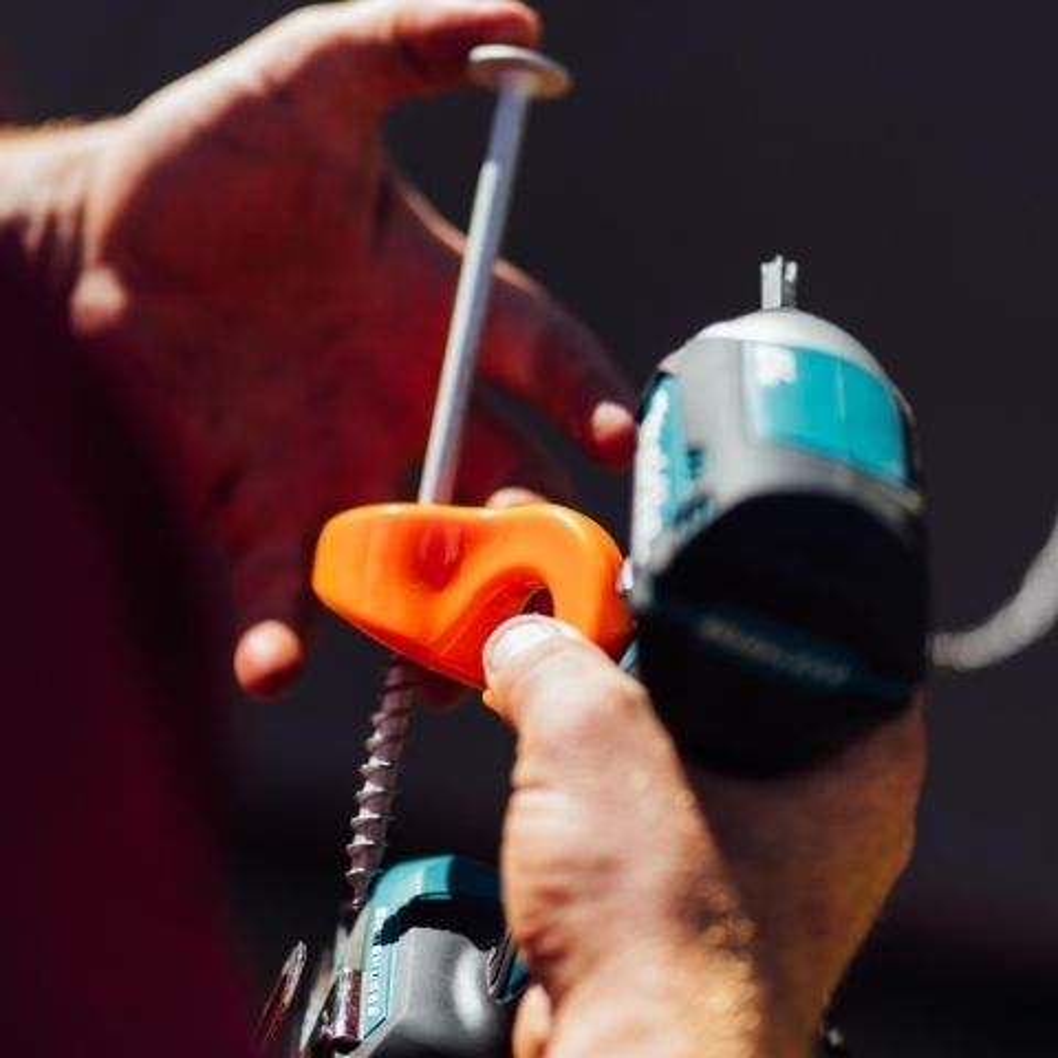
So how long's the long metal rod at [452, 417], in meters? 0.166m.
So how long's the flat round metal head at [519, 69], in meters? 0.021m.
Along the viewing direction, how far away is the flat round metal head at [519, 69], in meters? 0.551m.
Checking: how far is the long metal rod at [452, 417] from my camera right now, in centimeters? 53.6cm.
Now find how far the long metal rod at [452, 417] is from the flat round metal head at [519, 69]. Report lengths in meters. 0.071m.
